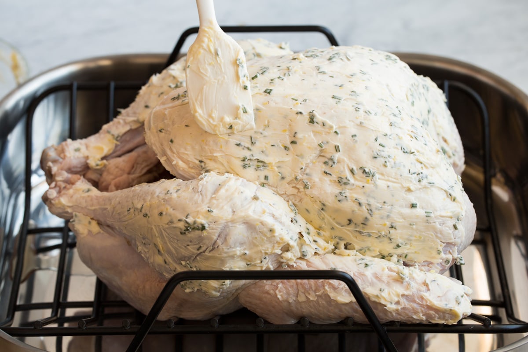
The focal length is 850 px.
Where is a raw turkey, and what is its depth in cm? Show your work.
Location: (279, 193)
Opposite edges: (44, 196), (462, 190)
Size in the image = sqrt((462 - 44)^2 + (196 - 190)^2) = 418 px
Real size: about 36.0 cm
Distance = focal length * real size / size in the image = 850 * 36.0 / 418 = 73.2 cm
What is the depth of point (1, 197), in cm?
96.1
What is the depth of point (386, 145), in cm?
72.8
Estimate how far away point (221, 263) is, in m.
0.706
